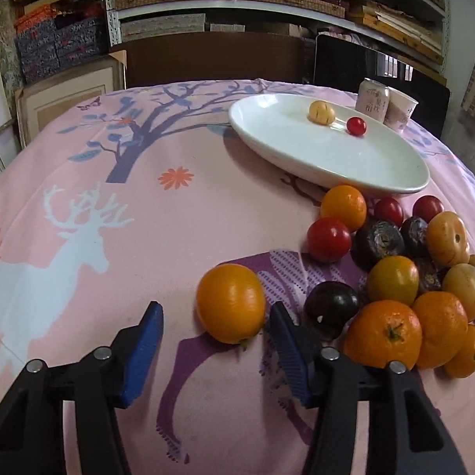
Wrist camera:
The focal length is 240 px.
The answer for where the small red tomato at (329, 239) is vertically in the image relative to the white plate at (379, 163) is down.
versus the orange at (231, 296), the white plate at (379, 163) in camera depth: farther
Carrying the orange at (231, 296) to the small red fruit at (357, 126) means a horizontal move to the right in the frame.
